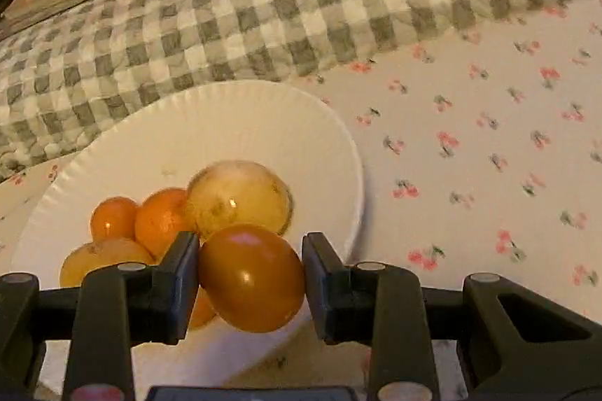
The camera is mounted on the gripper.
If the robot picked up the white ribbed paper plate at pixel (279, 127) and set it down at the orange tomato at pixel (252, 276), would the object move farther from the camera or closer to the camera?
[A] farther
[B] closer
B
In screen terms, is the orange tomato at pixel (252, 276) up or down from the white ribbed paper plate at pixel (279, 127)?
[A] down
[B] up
A
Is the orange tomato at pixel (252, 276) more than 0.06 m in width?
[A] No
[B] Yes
A
